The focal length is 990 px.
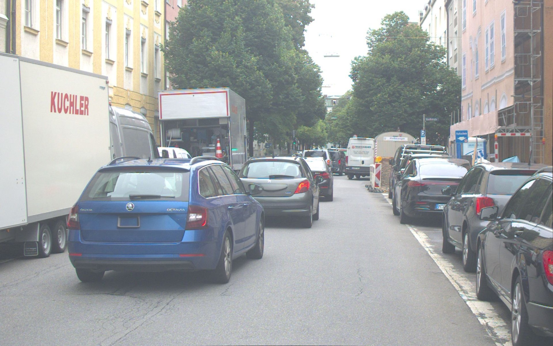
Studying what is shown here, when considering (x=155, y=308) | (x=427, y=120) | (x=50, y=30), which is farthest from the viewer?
(x=427, y=120)

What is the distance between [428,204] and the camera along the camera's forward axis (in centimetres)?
2132

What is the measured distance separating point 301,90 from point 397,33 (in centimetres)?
1172

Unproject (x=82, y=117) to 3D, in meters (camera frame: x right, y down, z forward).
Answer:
(-3.10, -0.84, 15.90)

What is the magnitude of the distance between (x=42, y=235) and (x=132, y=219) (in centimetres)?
431

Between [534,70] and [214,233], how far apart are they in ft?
125

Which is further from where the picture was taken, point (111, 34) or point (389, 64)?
point (389, 64)

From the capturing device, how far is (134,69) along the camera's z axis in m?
48.6

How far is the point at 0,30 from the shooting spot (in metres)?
30.9

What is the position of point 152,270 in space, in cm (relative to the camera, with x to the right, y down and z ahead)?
(-128, 104, 1029)

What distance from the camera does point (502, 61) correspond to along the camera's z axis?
4693cm

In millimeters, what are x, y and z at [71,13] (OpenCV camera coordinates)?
(-7979, -6103, 38805)

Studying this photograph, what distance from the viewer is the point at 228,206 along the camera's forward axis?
11.1 m

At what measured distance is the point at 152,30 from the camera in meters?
53.1

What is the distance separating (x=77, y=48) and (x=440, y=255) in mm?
26718

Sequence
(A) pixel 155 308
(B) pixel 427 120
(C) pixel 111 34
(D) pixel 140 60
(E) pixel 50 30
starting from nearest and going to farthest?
1. (A) pixel 155 308
2. (E) pixel 50 30
3. (C) pixel 111 34
4. (D) pixel 140 60
5. (B) pixel 427 120

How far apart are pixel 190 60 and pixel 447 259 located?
3949cm

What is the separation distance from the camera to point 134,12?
1913 inches

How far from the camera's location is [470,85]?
6028cm

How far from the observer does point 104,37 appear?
43230mm

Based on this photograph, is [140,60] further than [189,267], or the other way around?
[140,60]

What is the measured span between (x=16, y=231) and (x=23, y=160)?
931 mm

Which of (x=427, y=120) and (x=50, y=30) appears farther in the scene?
(x=427, y=120)
